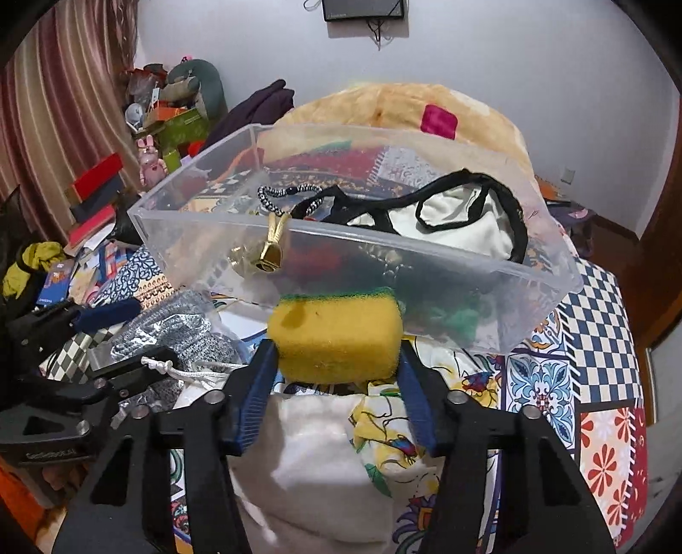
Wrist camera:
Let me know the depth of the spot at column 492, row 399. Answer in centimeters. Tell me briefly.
11.3 cm or so.
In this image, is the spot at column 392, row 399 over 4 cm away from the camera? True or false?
true
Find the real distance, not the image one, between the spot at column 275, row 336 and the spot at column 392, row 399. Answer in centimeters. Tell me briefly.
That's roughly 5.7 cm.
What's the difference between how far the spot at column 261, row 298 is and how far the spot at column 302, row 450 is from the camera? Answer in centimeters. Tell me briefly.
About 7.2 cm further away.
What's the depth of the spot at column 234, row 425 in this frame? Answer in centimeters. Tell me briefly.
It's roughly 6.5 cm from the lens.
